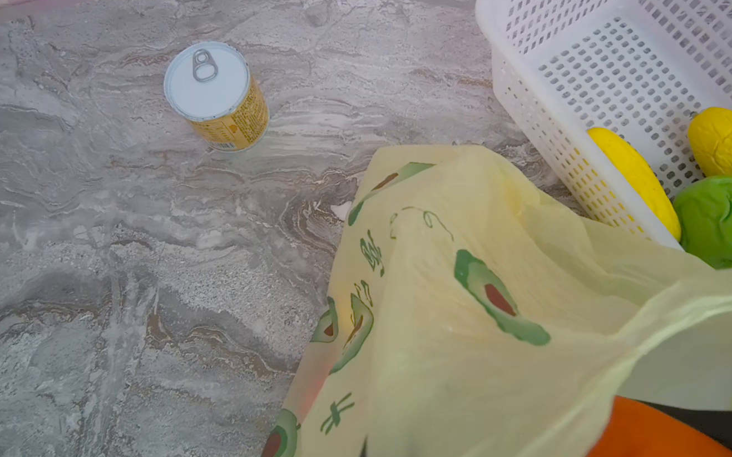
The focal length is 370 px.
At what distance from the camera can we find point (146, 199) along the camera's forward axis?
0.383 metres

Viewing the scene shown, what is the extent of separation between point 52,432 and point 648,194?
533mm

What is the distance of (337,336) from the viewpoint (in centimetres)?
32.8

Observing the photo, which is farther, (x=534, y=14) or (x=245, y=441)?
(x=534, y=14)

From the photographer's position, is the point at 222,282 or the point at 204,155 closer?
the point at 222,282

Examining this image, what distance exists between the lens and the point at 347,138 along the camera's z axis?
1.279ft

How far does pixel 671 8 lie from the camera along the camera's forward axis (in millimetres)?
378

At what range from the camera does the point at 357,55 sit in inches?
16.33

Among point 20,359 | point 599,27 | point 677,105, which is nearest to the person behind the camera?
point 20,359

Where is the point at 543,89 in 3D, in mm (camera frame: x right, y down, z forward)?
(137, -100, 279)

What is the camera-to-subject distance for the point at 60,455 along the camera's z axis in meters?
0.329

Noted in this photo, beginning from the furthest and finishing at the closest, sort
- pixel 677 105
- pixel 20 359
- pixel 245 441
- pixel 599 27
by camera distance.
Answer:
pixel 599 27
pixel 677 105
pixel 20 359
pixel 245 441

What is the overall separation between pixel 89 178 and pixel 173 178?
0.084 m

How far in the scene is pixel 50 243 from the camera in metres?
0.376

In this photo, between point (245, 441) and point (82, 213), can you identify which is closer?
point (245, 441)

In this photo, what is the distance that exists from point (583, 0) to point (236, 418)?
1.670 ft

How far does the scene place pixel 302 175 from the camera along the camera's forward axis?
381 millimetres

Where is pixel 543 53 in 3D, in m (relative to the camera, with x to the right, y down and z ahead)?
(0.195, -0.179, 0.396)

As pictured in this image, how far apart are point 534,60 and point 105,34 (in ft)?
1.557

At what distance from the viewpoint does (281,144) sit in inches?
15.40

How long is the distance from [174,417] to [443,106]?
37.1 centimetres

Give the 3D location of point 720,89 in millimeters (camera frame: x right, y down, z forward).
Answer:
(373, -137, 368)

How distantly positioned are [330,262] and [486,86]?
24.3 cm
